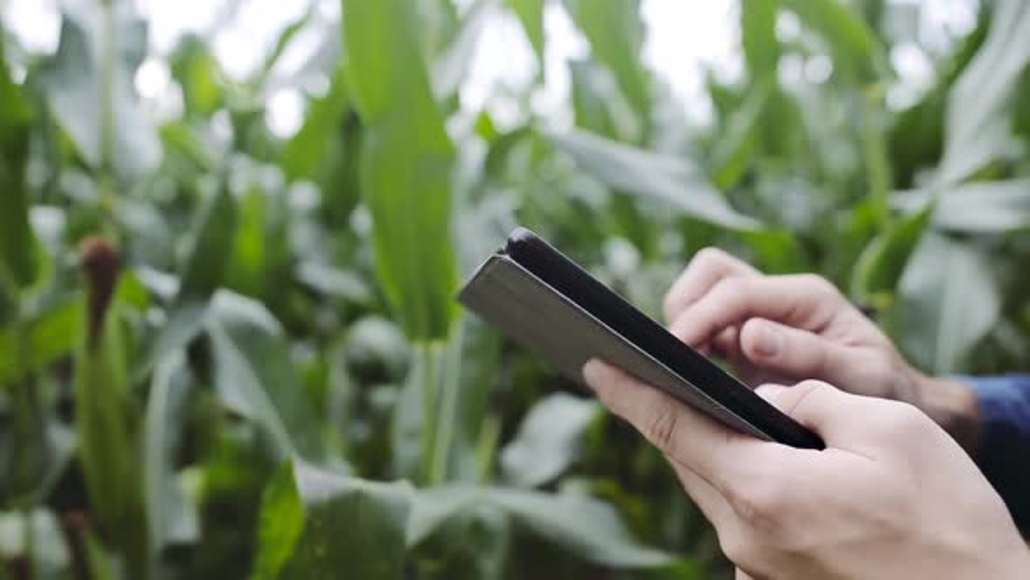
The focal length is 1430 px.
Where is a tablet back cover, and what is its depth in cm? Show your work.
Pixel: (573, 334)
Endpoints: (472, 278), (765, 439)
Apparent size = √((765 − 472)² + (439 − 278)²) = 334 px
Real size ≈ 16.5 cm
Depth = focal length × real size ÷ apparent size = 1430 × 16.5 ÷ 334 = 70.6 cm
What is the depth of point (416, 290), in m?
0.962
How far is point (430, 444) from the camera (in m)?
1.004
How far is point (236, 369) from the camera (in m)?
0.967
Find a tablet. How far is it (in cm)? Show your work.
Pixel: (611, 336)
Endpoints: (479, 269), (821, 448)
Apparent size = √((821 − 479)² + (448 − 269)²) = 386 px
Real size ≈ 17.9 cm
Depth = focal length × real size ÷ apparent size = 1430 × 17.9 ÷ 386 = 66.3 cm
